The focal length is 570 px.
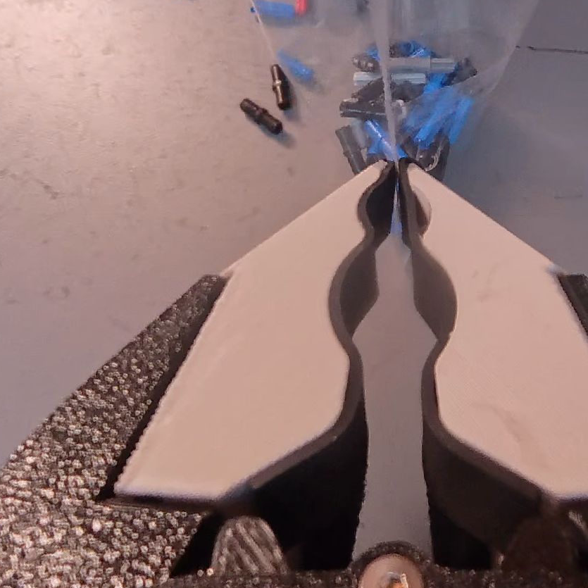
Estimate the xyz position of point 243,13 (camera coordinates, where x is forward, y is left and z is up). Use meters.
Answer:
(0.208, 0.017, 0.105)

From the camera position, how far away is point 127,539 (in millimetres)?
68

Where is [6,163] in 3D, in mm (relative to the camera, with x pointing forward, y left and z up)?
(206, 90, 45)

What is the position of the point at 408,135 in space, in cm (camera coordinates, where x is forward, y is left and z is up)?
(15.8, -3.4, 4.7)

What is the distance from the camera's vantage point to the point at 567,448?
0.217 feet

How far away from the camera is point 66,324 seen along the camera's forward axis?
0.618 ft

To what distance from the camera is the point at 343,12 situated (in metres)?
0.20

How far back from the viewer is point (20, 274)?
195 mm

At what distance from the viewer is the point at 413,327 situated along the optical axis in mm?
171

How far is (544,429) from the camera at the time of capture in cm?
6.9

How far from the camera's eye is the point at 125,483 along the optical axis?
73 mm

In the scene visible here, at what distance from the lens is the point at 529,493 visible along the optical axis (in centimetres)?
6.4
